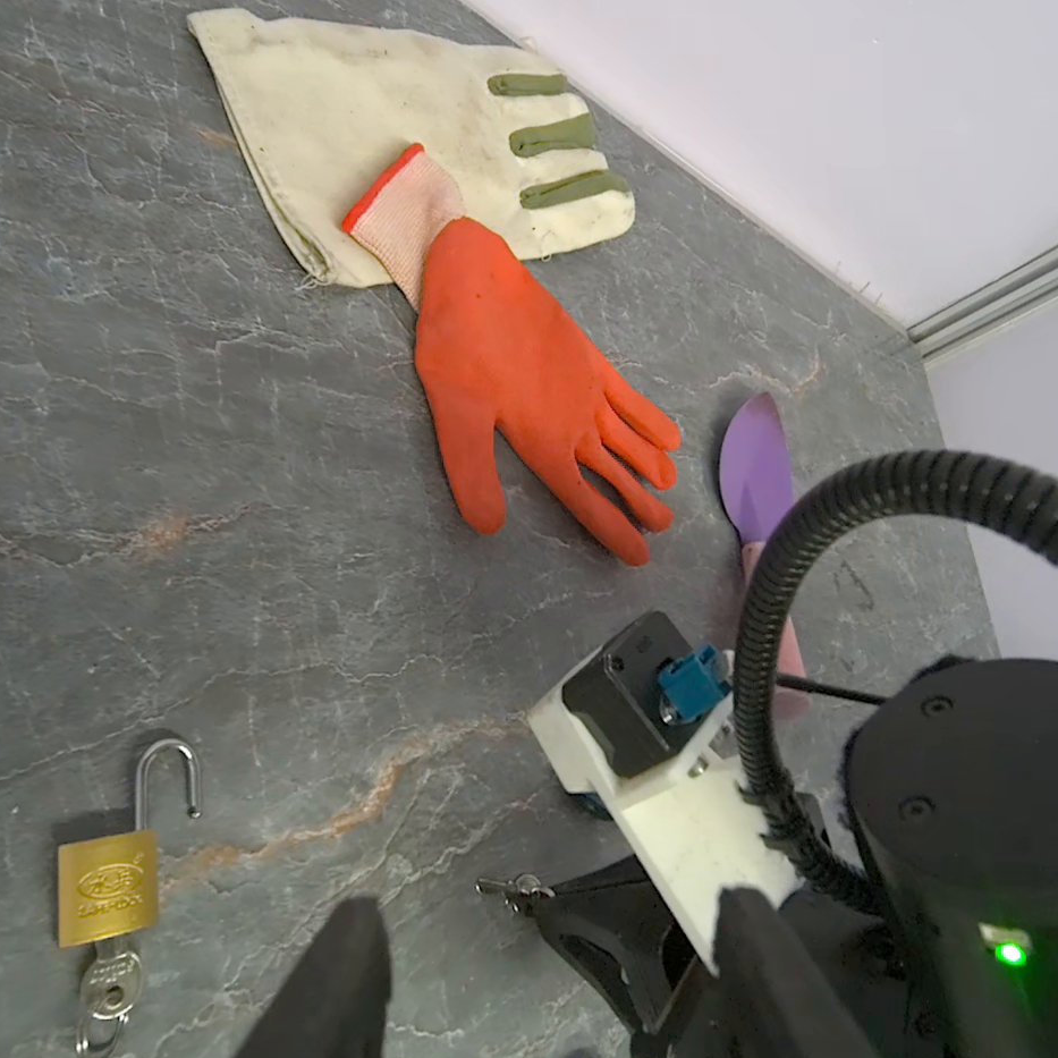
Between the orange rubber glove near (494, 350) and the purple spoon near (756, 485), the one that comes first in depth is the orange rubber glove.
